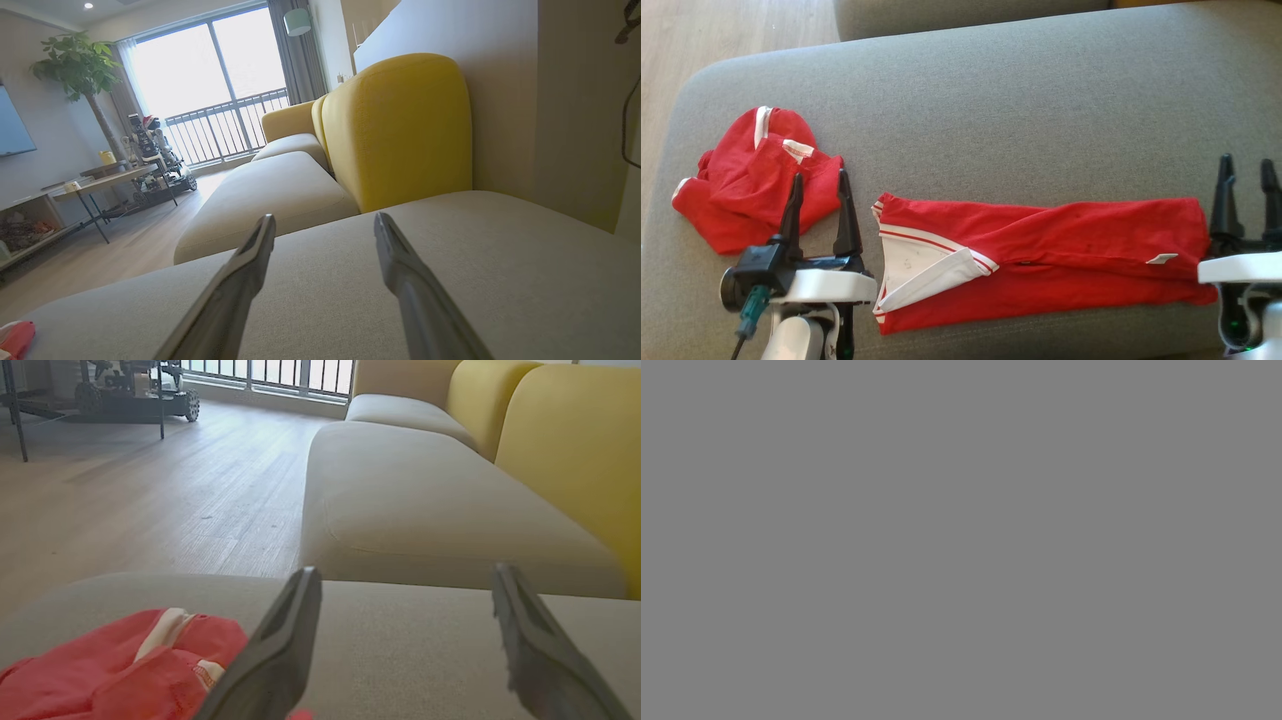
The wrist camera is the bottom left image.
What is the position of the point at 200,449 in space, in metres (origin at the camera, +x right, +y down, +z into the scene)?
(-0.619, -0.482, 2.464)

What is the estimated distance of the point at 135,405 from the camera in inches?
109.81

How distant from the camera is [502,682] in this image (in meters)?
0.329

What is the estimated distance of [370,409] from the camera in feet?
6.771

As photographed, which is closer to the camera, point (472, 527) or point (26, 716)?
point (26, 716)

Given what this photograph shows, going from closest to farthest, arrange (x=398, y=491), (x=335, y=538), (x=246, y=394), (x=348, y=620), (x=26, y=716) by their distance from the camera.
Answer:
(x=26, y=716)
(x=348, y=620)
(x=335, y=538)
(x=398, y=491)
(x=246, y=394)

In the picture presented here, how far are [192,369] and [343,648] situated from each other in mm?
4197

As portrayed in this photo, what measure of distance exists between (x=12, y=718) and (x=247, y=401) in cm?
394.8

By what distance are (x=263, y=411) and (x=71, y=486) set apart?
2270mm

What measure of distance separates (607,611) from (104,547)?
50.61 inches

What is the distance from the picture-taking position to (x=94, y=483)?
1.825m

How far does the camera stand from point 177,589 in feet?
1.543

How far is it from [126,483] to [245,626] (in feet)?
5.337

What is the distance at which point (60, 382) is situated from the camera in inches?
120.16

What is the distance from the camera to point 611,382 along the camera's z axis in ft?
3.064

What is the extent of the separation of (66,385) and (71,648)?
3265 millimetres

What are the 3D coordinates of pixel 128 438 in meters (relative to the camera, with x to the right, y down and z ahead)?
(-0.988, -0.533, 2.492)

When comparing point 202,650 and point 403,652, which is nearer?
point 202,650

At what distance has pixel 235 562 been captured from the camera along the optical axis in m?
1.321

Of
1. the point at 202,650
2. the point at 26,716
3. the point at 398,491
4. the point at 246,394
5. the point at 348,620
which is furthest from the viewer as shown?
the point at 246,394

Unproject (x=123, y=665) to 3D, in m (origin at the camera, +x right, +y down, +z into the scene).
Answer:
(-0.128, 0.083, 0.313)

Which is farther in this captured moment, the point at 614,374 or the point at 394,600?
the point at 614,374

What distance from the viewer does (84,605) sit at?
1.455ft
